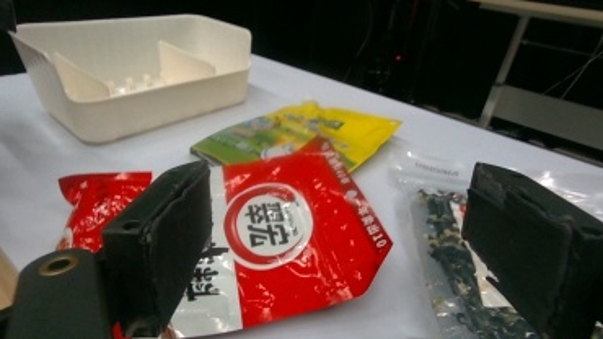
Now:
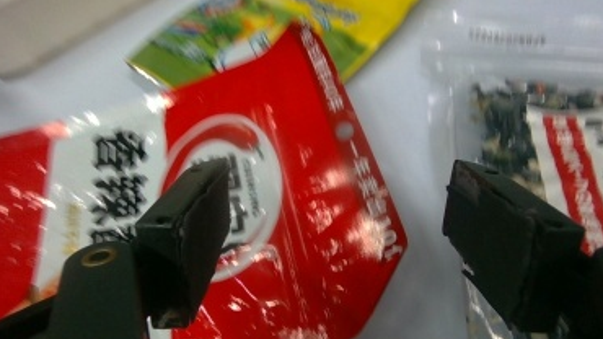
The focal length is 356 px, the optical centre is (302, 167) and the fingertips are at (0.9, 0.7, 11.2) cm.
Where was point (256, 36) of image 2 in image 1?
[286, 144]
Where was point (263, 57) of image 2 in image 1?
[296, 153]
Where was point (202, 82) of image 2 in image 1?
[253, 162]
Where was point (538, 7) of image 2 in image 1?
[453, 159]
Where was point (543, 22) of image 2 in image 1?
[457, 164]
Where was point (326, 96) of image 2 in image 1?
[339, 177]
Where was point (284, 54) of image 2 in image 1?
[310, 153]
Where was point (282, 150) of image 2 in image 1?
[311, 202]
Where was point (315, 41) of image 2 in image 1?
[330, 148]
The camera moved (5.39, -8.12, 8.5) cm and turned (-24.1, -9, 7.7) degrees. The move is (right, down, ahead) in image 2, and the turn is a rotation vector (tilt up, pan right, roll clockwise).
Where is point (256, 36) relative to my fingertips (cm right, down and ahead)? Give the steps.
Same point in image 1: (286, 144)
Lens distortion: small
With the camera's turn undone = (286, 144) rotated by (24.1, 9, -7.7) degrees = (330, -22)
Shift in x = 330 - 256 = 74 px
Pixels from centre = 330 - 302 = 28 px
Depth = (focal length * move right - pixels from centre * move ahead) / shift = (356 * 5.39 - 28 * 8.5) / 74 = (1918.84 - 238) / 74 = 1680.84 / 74 = 22.7 cm
Right of the camera = (x - centre x) * depth / focal length = (256 - 302) * 22.7 / 356 = -2.9 cm
Down from the camera = (y - centre y) * depth / focal length = (36 - 167) * 22.7 / 356 = -8.4 cm
Offset = (right, down, depth) - fingertips = (-2.9, -8.4, 22.7) - (0.9, 0.7, 11.2) = (-3.8, -9.1, 11.5) cm
Would the fingertips close on that exact spot? no
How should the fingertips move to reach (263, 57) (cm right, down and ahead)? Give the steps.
Same point in image 1: (296, 153)
Lens distortion: small
With the camera's turn undone = (296, 153) rotated by (24.1, 9, -7.7) degrees = (342, -13)
Shift in x = 342 - 263 = 79 px
Pixels from centre = 342 - 302 = 40 px
Depth = (focal length * move right - pixels from centre * move ahead) / shift = (356 * 5.39 - 40 * 8.5) / 79 = (1918.84 - 340) / 79 = 1578.84 / 79 = 20.0 cm
Right of the camera = (x - centre x) * depth / focal length = (263 - 302) * 20.0 / 356 = -2.2 cm
Down from the camera = (y - centre y) * depth / focal length = (57 - 167) * 20.0 / 356 = -6.2 cm
Offset = (right, down, depth) - fingertips = (-2.2, -6.2, 20.0) - (0.9, 0.7, 11.2) = (-3.1, -6.9, 8.8) cm
Would the fingertips close on that exact spot? no
